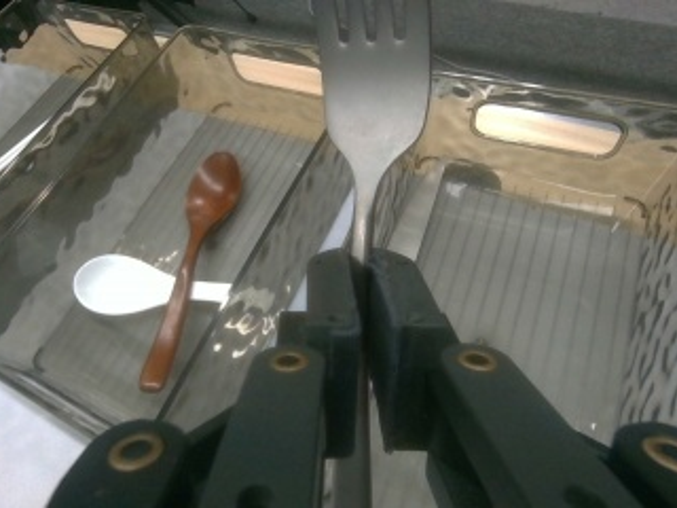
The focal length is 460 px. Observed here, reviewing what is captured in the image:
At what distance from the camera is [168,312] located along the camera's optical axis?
0.280 meters

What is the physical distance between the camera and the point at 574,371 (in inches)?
10.09

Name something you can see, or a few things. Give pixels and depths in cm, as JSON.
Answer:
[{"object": "white spoon", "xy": [123, 286], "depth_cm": 30.0}, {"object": "metal fork", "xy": [373, 81], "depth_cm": 8.7}, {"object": "brown spoon", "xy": [187, 255], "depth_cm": 30.0}]

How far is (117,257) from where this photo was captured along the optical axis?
1.010 ft

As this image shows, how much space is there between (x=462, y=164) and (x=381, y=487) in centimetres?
21.6

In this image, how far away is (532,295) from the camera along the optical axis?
0.917ft

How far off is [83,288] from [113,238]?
0.173ft

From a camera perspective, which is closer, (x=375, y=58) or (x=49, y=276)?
(x=375, y=58)

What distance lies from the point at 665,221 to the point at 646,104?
6.5 cm

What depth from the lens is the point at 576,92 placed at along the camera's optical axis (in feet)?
0.827

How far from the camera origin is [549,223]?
0.989 ft

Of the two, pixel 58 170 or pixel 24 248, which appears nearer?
pixel 24 248

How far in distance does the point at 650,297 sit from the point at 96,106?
1.239ft

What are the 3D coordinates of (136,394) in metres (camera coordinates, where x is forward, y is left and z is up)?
(0.281, 0.127, -0.088)

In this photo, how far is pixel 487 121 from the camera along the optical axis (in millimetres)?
293

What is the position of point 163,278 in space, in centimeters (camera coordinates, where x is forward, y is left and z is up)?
(30.2, 11.7, -1.6)

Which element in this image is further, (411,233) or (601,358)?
(411,233)

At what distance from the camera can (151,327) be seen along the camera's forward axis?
301mm
